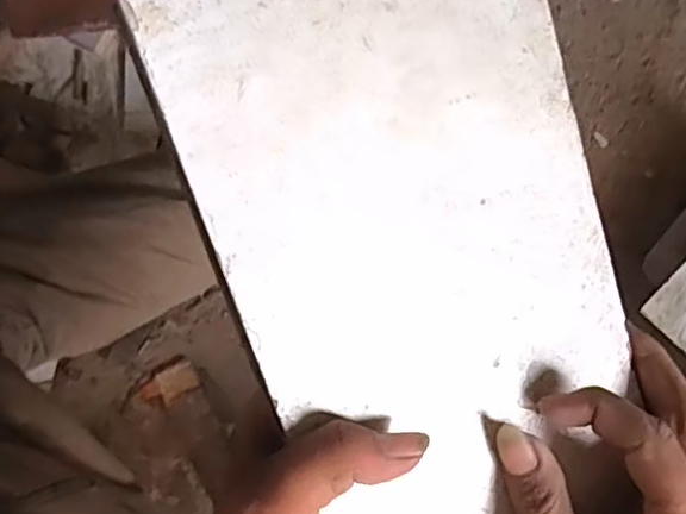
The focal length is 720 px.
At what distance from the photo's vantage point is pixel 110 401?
2.472ft

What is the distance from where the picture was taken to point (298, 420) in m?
0.24

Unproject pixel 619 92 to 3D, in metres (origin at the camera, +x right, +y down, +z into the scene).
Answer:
(0.311, -0.185, 0.790)

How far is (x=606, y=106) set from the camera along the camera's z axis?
0.79 meters

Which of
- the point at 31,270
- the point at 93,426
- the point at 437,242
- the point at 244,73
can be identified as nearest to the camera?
the point at 244,73

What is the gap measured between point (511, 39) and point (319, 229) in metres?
0.10

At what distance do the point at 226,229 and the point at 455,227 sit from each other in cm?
8.3

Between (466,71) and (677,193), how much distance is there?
0.58m

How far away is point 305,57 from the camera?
236mm

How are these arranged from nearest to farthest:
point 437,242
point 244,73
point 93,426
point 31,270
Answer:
point 244,73
point 437,242
point 31,270
point 93,426

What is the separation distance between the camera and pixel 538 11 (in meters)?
0.27

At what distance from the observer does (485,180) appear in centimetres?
26.5

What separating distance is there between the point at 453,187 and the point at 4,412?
31.2 centimetres

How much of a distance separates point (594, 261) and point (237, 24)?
16.3cm

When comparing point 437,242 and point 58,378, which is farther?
point 58,378

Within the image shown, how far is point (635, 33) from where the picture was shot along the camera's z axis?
0.81 metres

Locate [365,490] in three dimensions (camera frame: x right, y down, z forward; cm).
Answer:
(0.8, 8.3, 25.2)

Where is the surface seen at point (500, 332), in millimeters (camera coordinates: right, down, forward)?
(61, 29, 270)

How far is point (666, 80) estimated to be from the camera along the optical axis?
78.6cm

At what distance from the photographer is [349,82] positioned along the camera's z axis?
242 mm

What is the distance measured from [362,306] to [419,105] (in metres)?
0.07

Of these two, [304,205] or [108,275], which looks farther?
[108,275]

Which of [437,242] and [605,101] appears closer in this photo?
[437,242]
